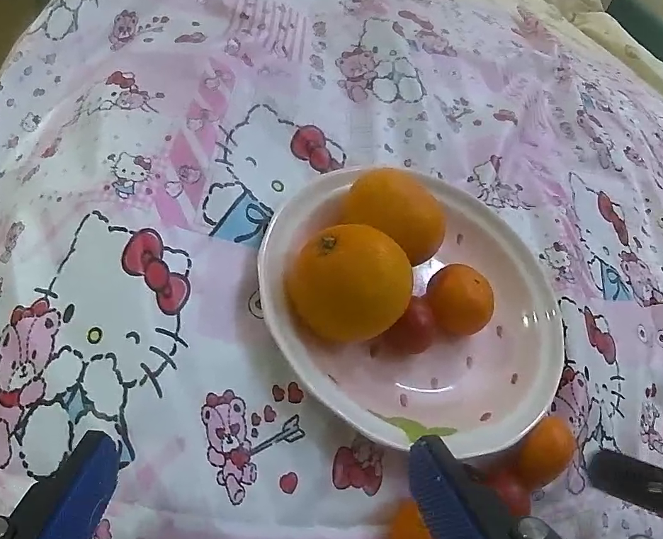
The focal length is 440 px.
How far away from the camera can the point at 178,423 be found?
0.564 ft

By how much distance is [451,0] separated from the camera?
0.624 metres

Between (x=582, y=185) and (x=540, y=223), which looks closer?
(x=540, y=223)

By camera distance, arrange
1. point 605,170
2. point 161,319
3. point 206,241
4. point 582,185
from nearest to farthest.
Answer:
point 161,319, point 206,241, point 582,185, point 605,170

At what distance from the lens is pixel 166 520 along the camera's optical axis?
149mm

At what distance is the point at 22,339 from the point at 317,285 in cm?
14.7

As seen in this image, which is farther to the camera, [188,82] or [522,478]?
[188,82]

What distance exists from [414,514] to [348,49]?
0.403 m

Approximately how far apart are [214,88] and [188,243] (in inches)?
5.61

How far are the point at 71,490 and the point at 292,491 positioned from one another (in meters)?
0.130

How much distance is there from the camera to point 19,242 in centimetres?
19.7

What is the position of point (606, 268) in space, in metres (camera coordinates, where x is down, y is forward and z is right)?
(-0.009, 0.342, 0.252)

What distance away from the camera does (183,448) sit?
0.549 ft

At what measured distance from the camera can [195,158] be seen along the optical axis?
10.18 inches

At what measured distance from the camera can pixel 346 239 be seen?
217 mm

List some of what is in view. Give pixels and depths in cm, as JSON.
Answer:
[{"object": "sheet", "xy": [132, 103], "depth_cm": 26.5}, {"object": "plate", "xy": [528, 379], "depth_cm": 24.4}, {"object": "pink bedcover", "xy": [188, 103], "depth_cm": 28.2}]

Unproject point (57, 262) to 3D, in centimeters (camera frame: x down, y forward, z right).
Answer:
(-0.7, 19.3, -13.9)

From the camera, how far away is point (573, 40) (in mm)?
820
